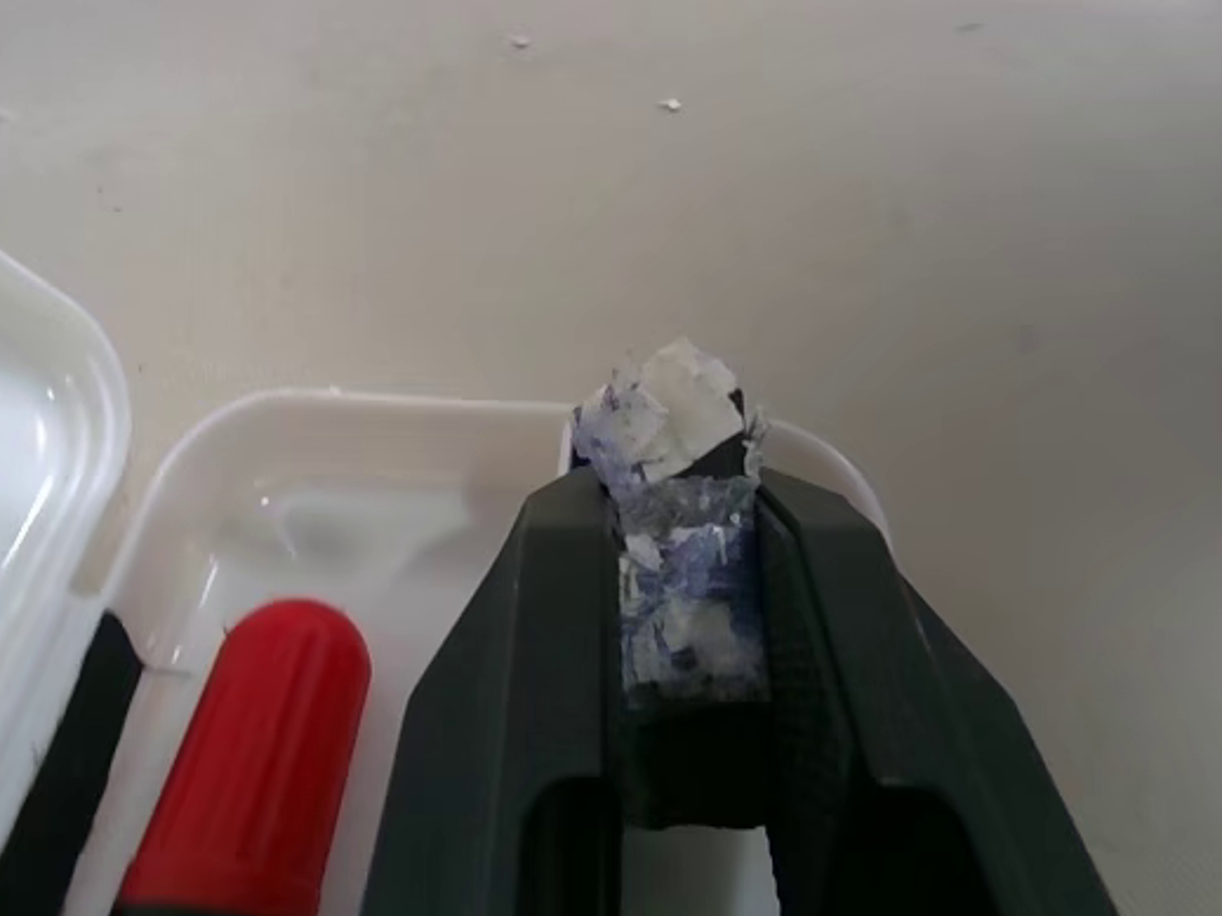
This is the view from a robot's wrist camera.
### Would a 0.29 inches slot accommodate the red cap widthwise? Yes or no?
no

### How much does the red cap measure along its longest side?
approx. 1.3 inches

